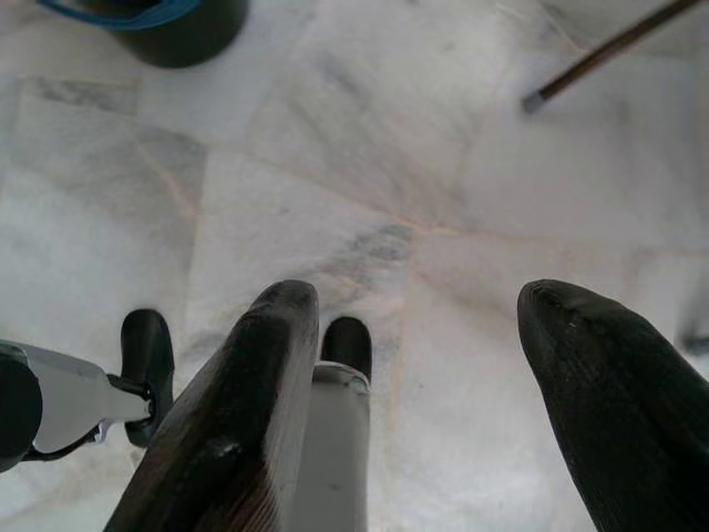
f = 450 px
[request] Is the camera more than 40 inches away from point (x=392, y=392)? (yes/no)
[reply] No.
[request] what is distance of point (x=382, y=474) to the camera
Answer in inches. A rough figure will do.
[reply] About 26 inches from the camera.
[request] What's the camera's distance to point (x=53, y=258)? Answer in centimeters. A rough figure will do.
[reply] I'd say 69 centimeters.
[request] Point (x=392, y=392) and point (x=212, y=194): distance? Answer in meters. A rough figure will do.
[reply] The distance is about 0.40 meters.
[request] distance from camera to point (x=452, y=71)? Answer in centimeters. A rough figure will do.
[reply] Approximately 66 centimeters.
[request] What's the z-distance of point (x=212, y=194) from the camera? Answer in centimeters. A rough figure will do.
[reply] Looks like 68 centimeters.
